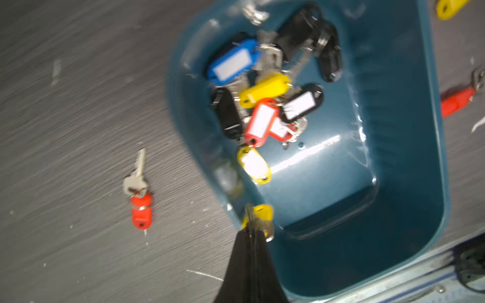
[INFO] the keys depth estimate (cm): 15.0
